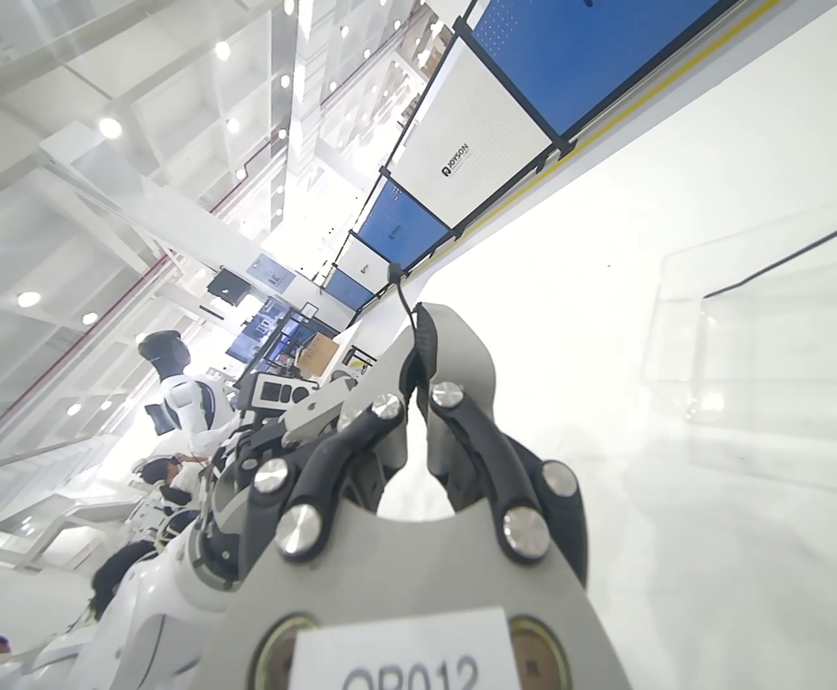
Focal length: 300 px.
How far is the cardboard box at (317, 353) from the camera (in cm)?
173.8
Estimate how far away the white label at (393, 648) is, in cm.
4.6
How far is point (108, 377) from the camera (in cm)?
467.8
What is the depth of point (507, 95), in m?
1.99
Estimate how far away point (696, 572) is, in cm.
12.7
